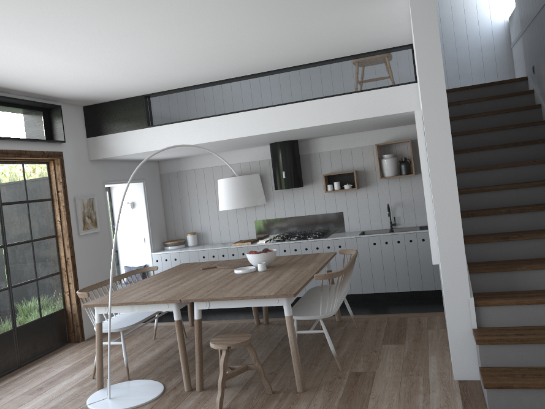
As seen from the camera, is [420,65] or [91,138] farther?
[91,138]

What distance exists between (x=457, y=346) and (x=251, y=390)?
1572 millimetres

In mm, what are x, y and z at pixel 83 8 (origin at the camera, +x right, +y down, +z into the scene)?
(-1222, -1258, 3384)

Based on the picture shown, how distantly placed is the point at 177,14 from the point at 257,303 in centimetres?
222

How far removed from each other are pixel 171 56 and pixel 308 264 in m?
2.37

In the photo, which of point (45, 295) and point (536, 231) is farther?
point (45, 295)

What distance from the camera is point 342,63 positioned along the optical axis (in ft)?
19.5

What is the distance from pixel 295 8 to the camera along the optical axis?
3984 millimetres

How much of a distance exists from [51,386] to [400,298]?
4374 millimetres

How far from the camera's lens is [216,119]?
20.6ft

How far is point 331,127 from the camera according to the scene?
21.2ft

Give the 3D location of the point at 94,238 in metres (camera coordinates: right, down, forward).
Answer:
(-2.25, 0.43, 6.72)

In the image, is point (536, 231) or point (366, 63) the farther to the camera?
point (366, 63)

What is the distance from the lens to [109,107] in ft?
21.8

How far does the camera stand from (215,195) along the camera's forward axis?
27.5 ft

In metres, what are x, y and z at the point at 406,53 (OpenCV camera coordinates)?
(1.41, -1.59, 5.76)

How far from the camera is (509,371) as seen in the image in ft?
12.0

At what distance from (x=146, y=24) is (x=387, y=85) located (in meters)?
2.90

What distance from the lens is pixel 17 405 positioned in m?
4.45

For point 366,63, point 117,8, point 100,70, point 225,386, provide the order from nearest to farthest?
point 117,8, point 225,386, point 100,70, point 366,63

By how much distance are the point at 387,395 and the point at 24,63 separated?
12.8 ft

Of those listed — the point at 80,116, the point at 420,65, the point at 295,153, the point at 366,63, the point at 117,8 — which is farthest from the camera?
the point at 295,153

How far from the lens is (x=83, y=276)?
6.45 metres
